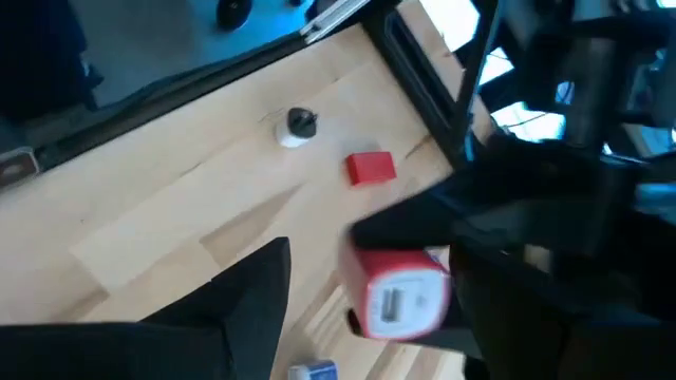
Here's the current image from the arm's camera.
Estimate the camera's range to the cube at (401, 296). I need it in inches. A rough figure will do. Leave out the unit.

4

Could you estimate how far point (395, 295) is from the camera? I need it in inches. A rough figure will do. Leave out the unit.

4

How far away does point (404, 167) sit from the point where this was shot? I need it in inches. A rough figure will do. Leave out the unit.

18

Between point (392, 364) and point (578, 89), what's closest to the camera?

point (578, 89)

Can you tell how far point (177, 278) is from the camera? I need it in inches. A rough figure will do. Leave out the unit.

11

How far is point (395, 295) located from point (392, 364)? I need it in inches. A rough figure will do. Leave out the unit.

12

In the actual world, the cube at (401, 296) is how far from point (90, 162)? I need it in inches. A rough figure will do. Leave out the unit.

10

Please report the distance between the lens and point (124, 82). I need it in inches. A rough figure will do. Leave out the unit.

11

